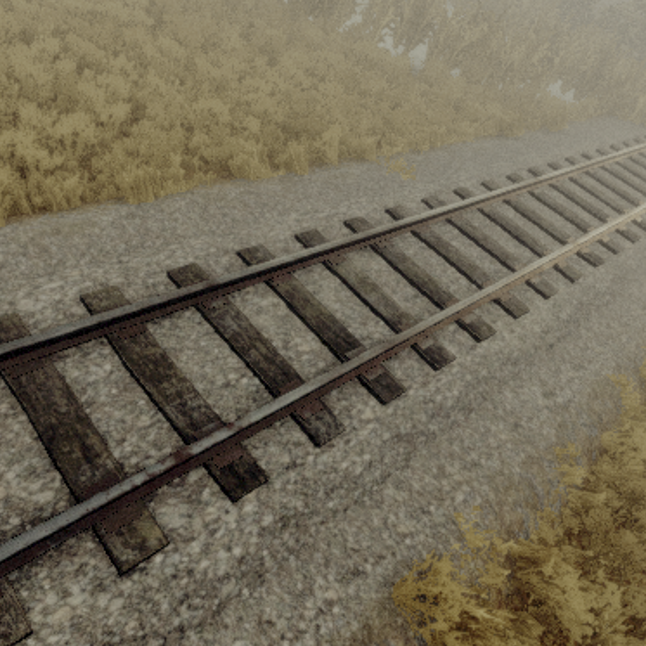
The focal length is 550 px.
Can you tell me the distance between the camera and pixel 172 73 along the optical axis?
10498 mm

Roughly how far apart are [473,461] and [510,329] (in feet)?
7.95

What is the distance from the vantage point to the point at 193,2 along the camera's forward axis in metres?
13.1

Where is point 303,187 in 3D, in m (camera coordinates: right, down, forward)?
(-0.35, -2.11, 8.76)

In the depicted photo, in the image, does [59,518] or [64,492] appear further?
[64,492]

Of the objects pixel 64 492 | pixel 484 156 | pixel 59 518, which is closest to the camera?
pixel 59 518

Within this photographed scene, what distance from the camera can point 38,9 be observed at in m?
10.1

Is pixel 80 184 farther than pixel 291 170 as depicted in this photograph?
No

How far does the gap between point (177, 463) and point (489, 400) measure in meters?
4.07

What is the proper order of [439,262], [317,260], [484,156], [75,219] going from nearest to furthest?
[75,219]
[317,260]
[439,262]
[484,156]

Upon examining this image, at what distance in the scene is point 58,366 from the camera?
14.9 feet

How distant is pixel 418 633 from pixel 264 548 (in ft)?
4.73

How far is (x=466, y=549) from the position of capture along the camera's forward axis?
17.4ft

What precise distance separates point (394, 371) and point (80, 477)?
3.56m

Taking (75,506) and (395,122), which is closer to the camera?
(75,506)

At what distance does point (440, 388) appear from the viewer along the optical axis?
6428 mm

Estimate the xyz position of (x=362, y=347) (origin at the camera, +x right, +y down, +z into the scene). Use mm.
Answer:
(402, 273, 6279)

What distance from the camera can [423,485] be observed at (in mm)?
5524

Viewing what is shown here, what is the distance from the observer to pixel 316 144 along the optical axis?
33.4 ft

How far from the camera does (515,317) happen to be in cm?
806

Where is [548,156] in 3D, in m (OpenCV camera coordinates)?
(5.07, -3.83, 13.87)

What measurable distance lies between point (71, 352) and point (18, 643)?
2.36m

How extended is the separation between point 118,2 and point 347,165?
5.83 metres
